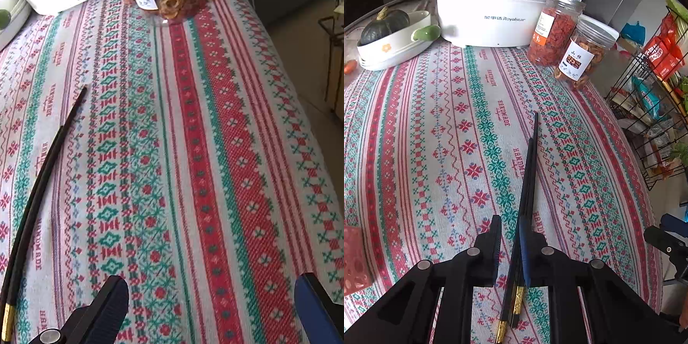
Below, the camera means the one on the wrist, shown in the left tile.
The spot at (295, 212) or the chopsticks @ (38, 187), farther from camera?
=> The chopsticks @ (38, 187)
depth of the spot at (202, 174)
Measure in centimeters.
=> 17.8 centimeters
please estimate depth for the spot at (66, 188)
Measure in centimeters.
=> 21.5 centimeters
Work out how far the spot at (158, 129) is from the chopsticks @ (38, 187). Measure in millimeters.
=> 112 millimeters
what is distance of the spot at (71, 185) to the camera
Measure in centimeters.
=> 21.5 centimeters
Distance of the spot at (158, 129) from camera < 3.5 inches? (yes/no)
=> No
